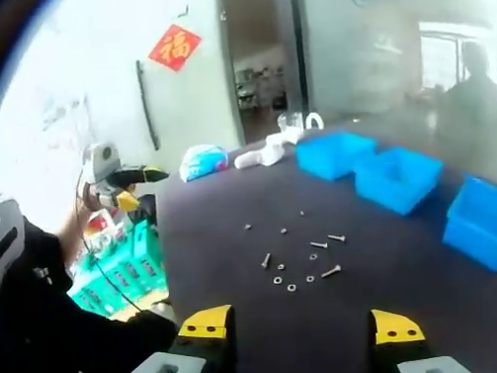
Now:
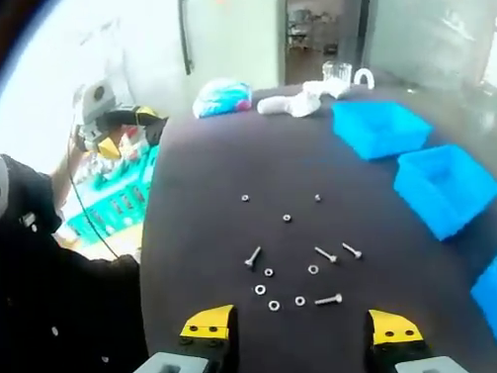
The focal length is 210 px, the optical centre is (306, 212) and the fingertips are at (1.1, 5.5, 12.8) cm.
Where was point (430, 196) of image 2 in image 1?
[386, 187]
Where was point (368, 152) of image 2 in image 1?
[331, 174]
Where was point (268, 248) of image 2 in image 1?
[275, 253]
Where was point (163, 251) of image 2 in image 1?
[189, 283]
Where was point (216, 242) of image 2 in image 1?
[233, 260]
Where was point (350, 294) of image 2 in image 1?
[345, 266]
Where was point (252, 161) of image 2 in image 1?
[244, 202]
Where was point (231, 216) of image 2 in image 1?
[239, 242]
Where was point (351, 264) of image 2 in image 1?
[339, 248]
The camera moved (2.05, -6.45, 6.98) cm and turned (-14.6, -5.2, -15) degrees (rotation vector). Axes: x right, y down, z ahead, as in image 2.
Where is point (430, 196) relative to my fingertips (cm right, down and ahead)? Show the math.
In image 1: (386, 187)
Lens distortion: noticeable, but triangulation still works here
With the camera's turn undone = (386, 187) rotated by (14.6, 5.2, 15) degrees = (425, 155)
Parallax in y = 155 - 196 = -41 px
Pixels from centre = 155 - 212 = -57 px
Depth = (focal length * move down - pixels from centre * move ahead) / parallax = (210 * (-6.45) - (-57) * 6.98) / (-41) = (-1354.5 - (-397.86)) / (-41) = -956.64 / (-41) = 23.3 cm
Right of the camera: about 15.8 cm
Down from the camera: about -2.0 cm
Offset = (right, down, depth) - fingertips = (15.8, -2.0, 23.3) - (1.1, 5.5, 12.8) = (14.7, -7.5, 10.5) cm
Between the fingers? no
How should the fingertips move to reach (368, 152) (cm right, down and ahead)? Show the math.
In image 1: (331, 174)
Lens distortion: too large to triangulate
Estimated depth: about 31.7 cm
Right of the camera: about 9.9 cm
Down from the camera: about -9.6 cm
Offset = (right, down, depth) - fingertips = (9.9, -9.6, 31.7) - (1.1, 5.5, 12.8) = (8.8, -15.1, 18.9) cm
Between the fingers? no
